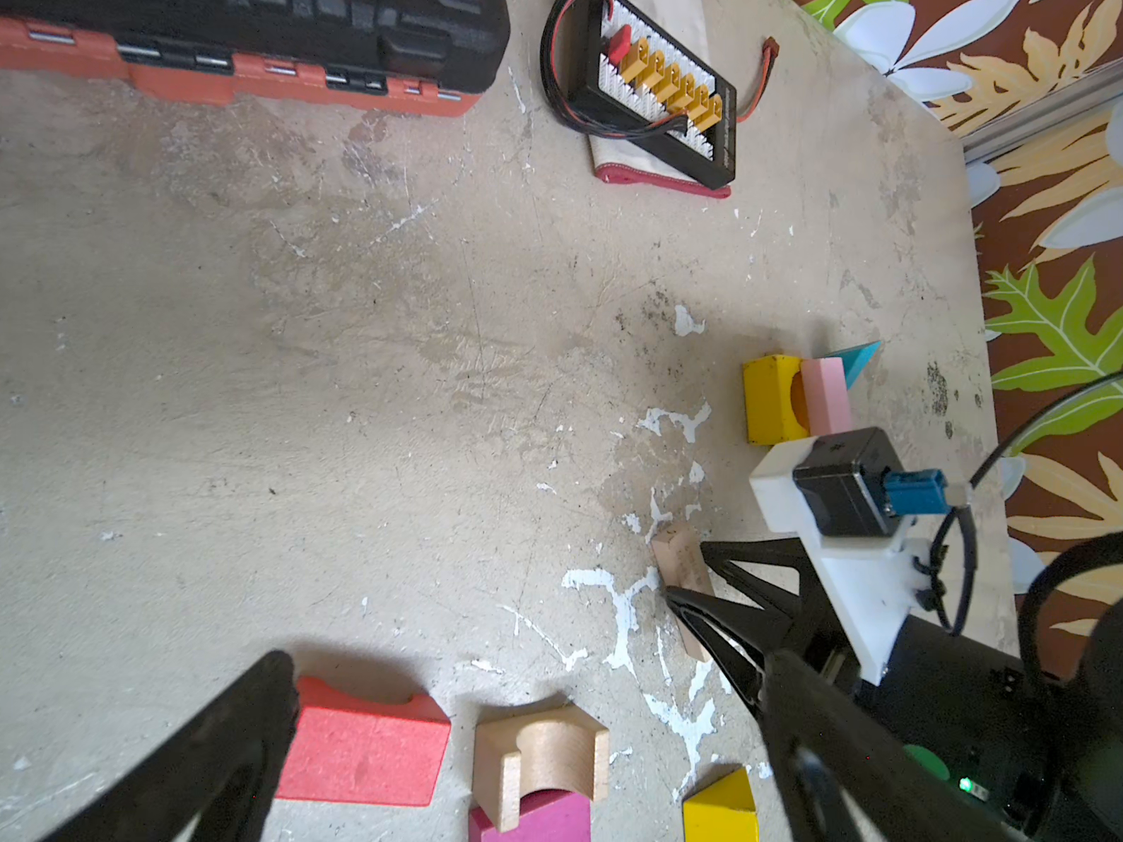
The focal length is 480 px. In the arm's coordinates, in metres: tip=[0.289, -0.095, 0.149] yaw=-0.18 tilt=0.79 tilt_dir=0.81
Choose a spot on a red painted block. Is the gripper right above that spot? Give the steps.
Red painted block: pixel (369, 751)
Spot straight below the gripper: (371, 585)
Error right in the image: about -0.003 m
Error up in the image: about -0.053 m
Image right, in the arm's axes = (cos(yaw), sin(yaw)) = (cos(-0.18), sin(-0.18)) = (0.984, -0.179)
Image up, in the arm's axes = (-sin(yaw), cos(yaw)) = (0.179, 0.984)
Move = error right * image right + error up * image up = -0.003 * (0.984, -0.179) + (-0.053) * (0.179, 0.984) = (-0.012, -0.052) m
Goal = tip + move = (0.289, -0.095) + (-0.012, -0.052) = (0.277, -0.147) m
Distance to move = sqrt((-0.012)^2 + (-0.052)^2) = 0.053 m
Lined up (within 0.02 m)? 0.053 >= 0.02, so no
